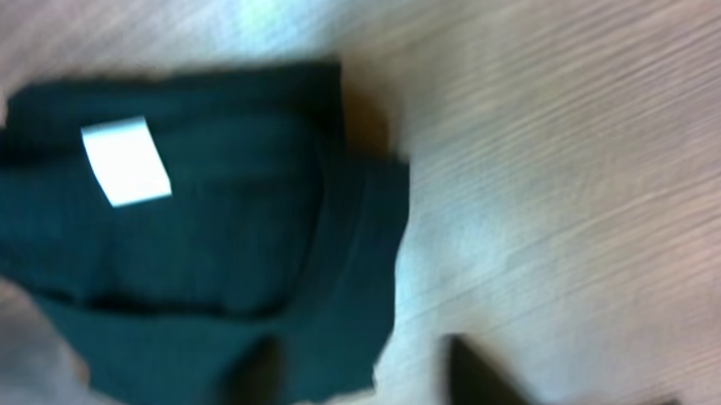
At what distance from the camera does the spot at pixel column 27, row 291 appear? [inches] Digits only.
Answer: 9.3
Estimate the camera's range to the spot at pixel column 387, row 85. [inches] Digits only.
Answer: 8.4
Can you tell how far the spot at pixel column 186, row 347 is from the camera? [inches] Digits only.
Answer: 10.1
